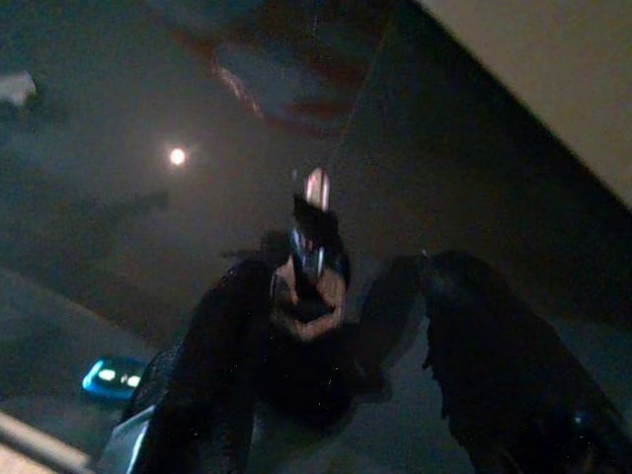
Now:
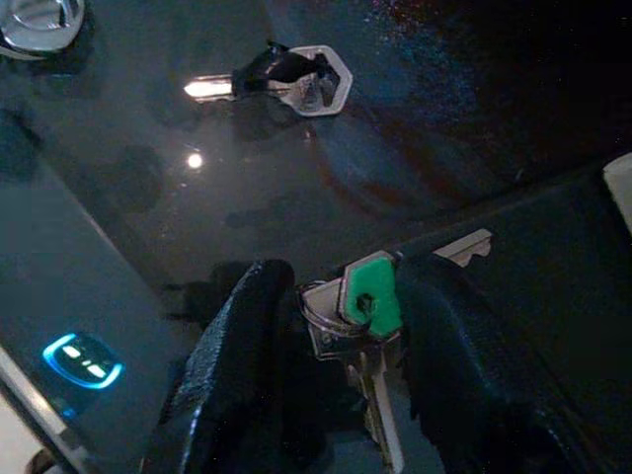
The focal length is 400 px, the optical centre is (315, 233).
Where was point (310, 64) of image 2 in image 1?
moved
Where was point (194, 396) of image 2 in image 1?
on the gripper
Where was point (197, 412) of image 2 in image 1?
on the gripper
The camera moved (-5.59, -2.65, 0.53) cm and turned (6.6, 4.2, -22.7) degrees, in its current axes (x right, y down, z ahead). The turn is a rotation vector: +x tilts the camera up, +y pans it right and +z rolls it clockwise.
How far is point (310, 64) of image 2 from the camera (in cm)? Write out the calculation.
Same point in image 1: it moved, so can't triangulate
Estimated depth ~ 10.9 cm
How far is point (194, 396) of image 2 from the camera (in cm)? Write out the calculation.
Same point in image 1: it moves with the camera, so can't triangulate
Estimated depth ~ 6.2 cm
